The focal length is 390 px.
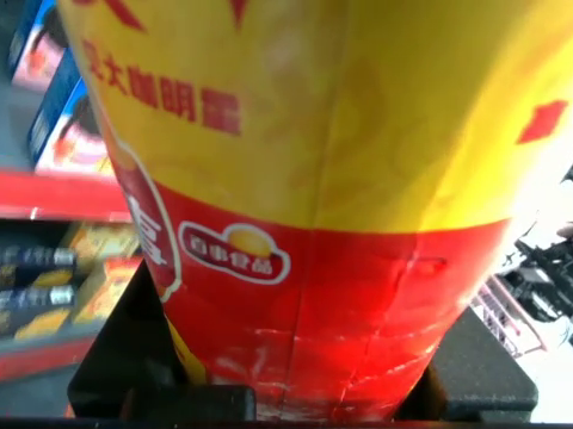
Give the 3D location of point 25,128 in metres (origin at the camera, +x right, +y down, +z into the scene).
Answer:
(-0.250, -0.083, 0.349)

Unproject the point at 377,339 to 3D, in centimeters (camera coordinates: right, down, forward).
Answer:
(1.4, 1.9, 6.2)

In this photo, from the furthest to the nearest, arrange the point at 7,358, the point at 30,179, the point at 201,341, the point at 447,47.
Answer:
the point at 7,358 > the point at 30,179 > the point at 201,341 > the point at 447,47

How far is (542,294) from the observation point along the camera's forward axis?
199.3 centimetres

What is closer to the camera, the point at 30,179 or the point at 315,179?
the point at 315,179

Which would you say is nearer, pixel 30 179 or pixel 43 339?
pixel 30 179

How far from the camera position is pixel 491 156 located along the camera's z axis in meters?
0.044

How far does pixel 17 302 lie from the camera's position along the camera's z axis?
20.76 inches

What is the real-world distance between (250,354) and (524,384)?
0.175 feet

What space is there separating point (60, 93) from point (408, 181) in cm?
34.0

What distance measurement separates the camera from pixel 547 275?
6.407 feet

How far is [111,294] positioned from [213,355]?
2.114 feet

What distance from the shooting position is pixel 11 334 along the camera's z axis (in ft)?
1.818

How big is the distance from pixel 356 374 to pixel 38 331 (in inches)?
26.91

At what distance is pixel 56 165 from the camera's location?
0.333 meters

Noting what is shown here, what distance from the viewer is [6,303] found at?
0.516m

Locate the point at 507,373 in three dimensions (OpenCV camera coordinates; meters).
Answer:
(0.043, 0.031, 0.079)

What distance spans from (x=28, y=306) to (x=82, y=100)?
392mm

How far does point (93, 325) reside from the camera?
0.675 m

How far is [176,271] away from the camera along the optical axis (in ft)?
0.194

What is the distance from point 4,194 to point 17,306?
0.965 feet

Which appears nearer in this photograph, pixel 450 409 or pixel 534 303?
pixel 450 409

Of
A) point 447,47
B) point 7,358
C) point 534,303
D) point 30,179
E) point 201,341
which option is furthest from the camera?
point 534,303
